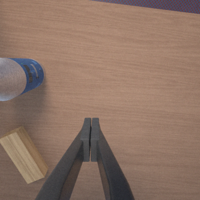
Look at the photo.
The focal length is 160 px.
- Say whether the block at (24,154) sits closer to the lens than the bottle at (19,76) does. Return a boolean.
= false
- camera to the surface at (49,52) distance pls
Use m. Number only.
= 0.334
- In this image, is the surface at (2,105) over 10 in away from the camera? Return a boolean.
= true
